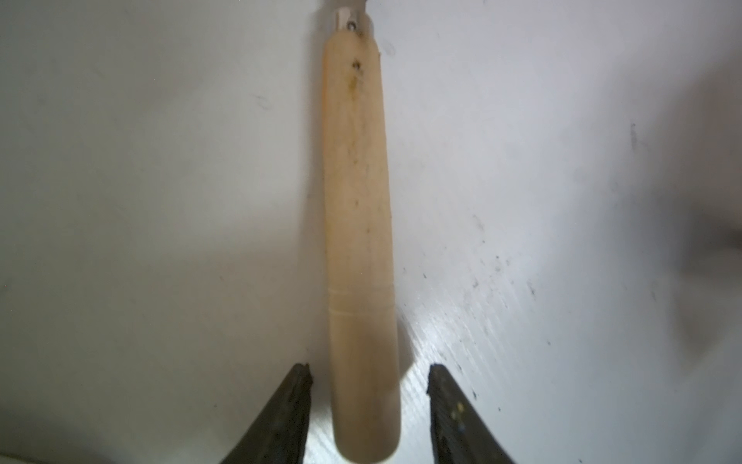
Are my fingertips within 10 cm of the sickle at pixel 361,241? yes
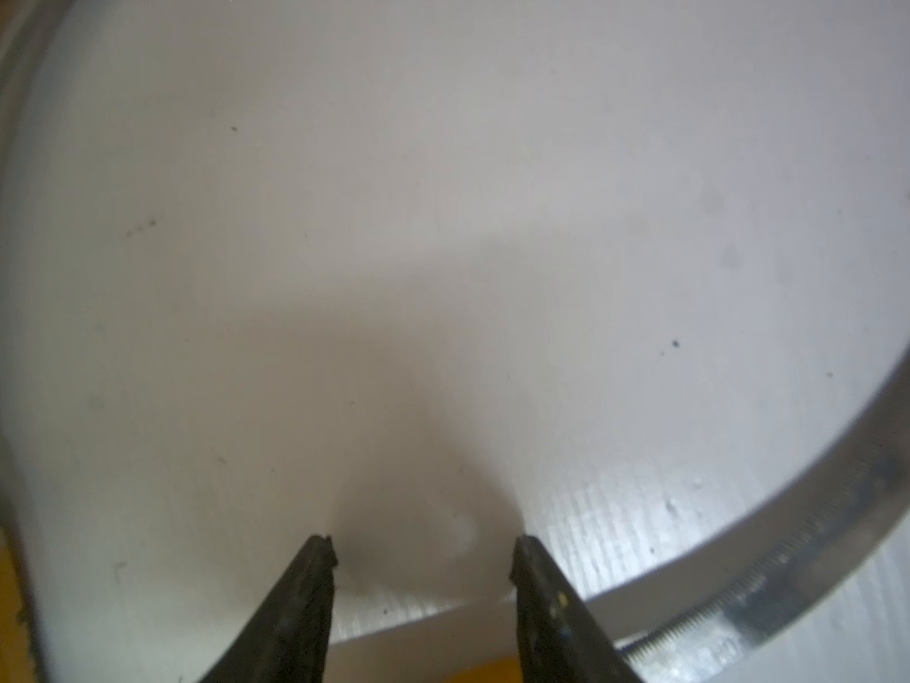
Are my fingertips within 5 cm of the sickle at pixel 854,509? no
